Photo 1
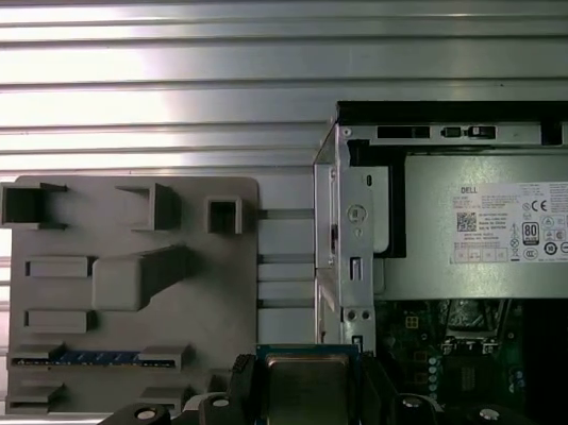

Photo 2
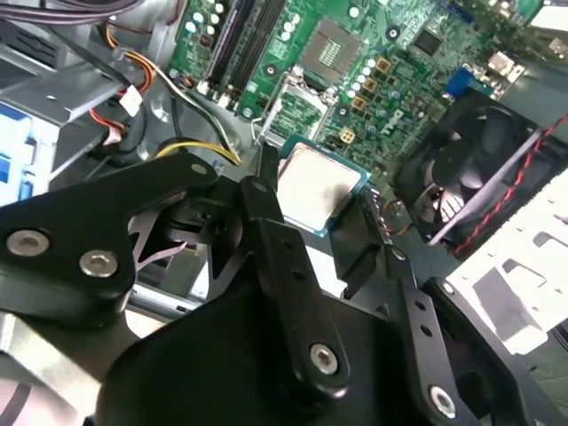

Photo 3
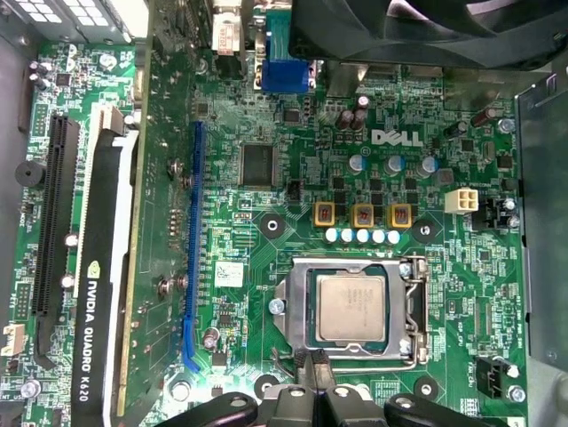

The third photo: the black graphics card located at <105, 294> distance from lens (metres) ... 0.094
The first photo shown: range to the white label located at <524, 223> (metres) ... 0.221
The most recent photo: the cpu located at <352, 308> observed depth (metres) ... 0.162
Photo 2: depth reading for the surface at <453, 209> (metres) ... 0.227
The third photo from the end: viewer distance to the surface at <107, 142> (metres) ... 0.381
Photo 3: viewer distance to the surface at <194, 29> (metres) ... 0.152
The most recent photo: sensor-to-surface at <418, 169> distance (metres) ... 0.175
